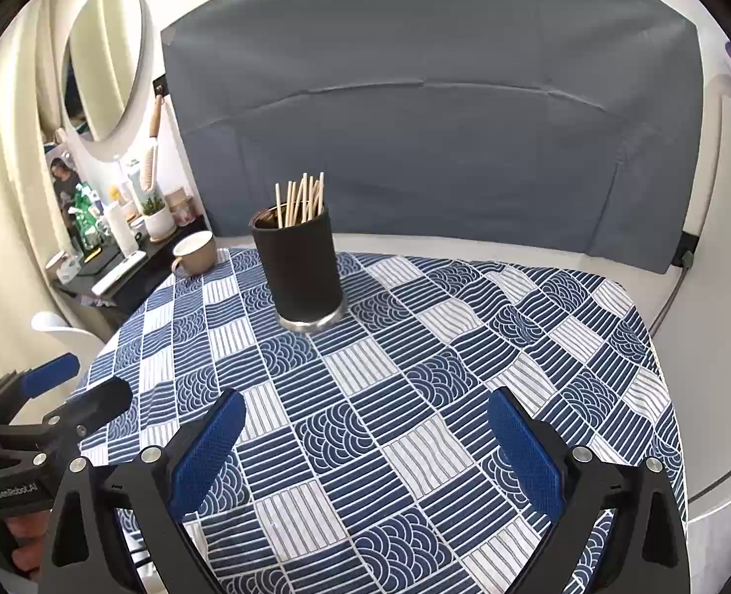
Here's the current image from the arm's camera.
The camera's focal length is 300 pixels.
Quick one: pixel 279,241 nearer the lens than pixel 150,246?
A) No B) Yes
B

Estimate the camera's range to pixel 283,380.
A) 10.0 centimeters B) 19.3 centimeters C) 37.4 centimeters D) 72.4 centimeters
C

How far does the camera sit from pixel 582,146?
A) 38.3 centimeters B) 20.2 centimeters
A

distance camera pixel 517,489
A) 5.6 centimeters B) 23.1 centimeters C) 11.4 centimeters D) 46.9 centimeters
B

Need depth of pixel 400,245 from the camera.
A) 60.7 centimeters B) 130.8 centimeters
A

Tell me how far into the scene pixel 230,523 sits, measured from the camera.
A) 4.9 centimeters B) 10.5 centimeters C) 22.4 centimeters D) 2.3 centimeters
C

